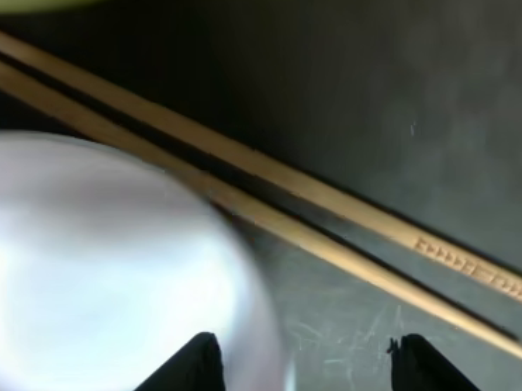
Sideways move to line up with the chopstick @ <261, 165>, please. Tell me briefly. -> Looks like 0.5 inches left.
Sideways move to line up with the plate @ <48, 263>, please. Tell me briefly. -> Looks like 3.2 inches left.
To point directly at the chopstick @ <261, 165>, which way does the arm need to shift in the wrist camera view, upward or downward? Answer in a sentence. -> The answer is up.
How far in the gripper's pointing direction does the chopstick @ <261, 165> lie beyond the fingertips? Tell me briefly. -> 2.6 inches or so.
